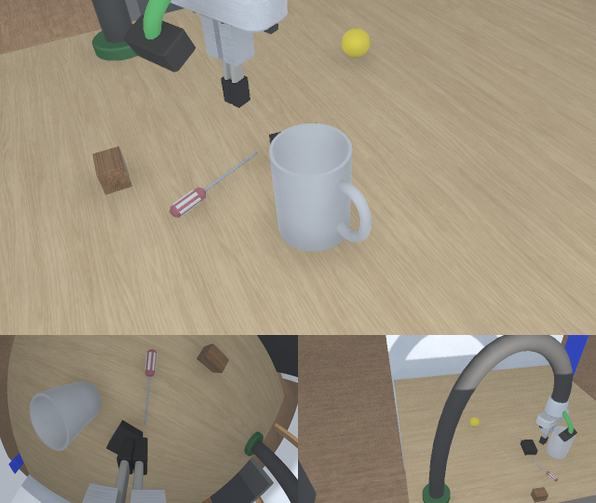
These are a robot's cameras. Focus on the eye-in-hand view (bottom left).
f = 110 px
**Between the screwdriver @ column 149, row 373 and the mug @ column 72, row 410, which sits closer to the tool tip?**
Comparing the screwdriver @ column 149, row 373 with the mug @ column 72, row 410, the fingertips are nearer to the mug.

**How far must the jaws travel forward to reach the level of the block @ column 121, row 433? Roughly is fine.**
The approach-axis offset between the TCP and the block @ column 121, row 433 is 8 cm.

**How should I move, left or right, to get my gripper in line with the block @ column 121, row 433?**
Measured against the claw, the block @ column 121, row 433 lies left.

